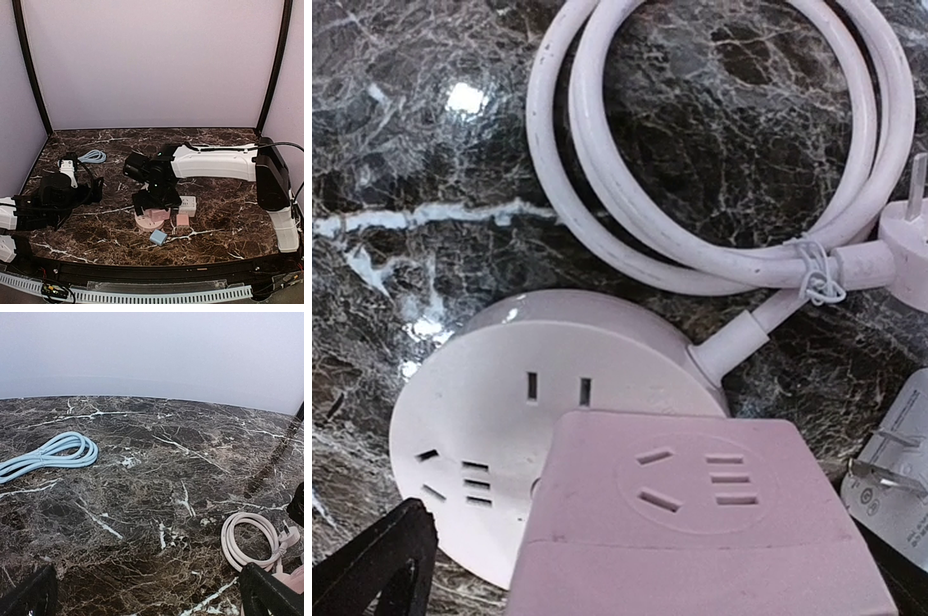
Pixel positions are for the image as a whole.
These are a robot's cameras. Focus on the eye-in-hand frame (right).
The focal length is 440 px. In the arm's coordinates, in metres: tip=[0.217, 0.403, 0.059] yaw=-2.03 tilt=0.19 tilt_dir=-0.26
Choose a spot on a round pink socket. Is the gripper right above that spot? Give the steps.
Round pink socket: pixel (478, 410)
Where the gripper would land: (626, 436)
Offset right in the image ~ -0.036 m
Offset up in the image ~ 0.023 m
Image right, in the arm's axes = (cos(yaw), sin(yaw)) = (cos(-2.03), sin(-2.03)) = (-0.443, -0.896)
Image up, in the arm's axes = (-sin(yaw), cos(yaw)) = (0.896, -0.443)
Move = offset right * image right + offset up * image up = -0.036 * (-0.443, -0.896) + 0.023 * (0.896, -0.443) = (0.037, 0.022) m
New position = tip + move = (0.217, 0.403) + (0.037, 0.022) = (0.254, 0.425) m
Distance to move = sqrt(0.037**2 + 0.022**2) = 0.043 m
Lined up (within 0.02 m)? 0.043 >= 0.02, so no
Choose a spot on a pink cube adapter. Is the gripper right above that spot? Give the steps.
Pink cube adapter: pixel (696, 514)
Where the gripper would land: (626, 436)
Offset right in the image ~ 0.014 m
Offset up in the image ~ 0.023 m (as if seen from straight overhead; perspective puts the point's pixel below the landing spot)
Image right, in the arm's axes = (cos(yaw), sin(yaw)) = (cos(-2.03), sin(-2.03)) = (-0.443, -0.896)
Image up, in the arm's axes = (-sin(yaw), cos(yaw)) = (0.896, -0.443)
Move = offset right * image right + offset up * image up = 0.014 * (-0.443, -0.896) + 0.023 * (0.896, -0.443) = (0.014, -0.023) m
New position = tip + move = (0.217, 0.403) + (0.014, -0.023) = (0.231, 0.380) m
Distance to move = sqrt(0.014**2 + (-0.023)**2) = 0.027 m
Lined up (within 0.02 m)? 0.027 >= 0.02, so no
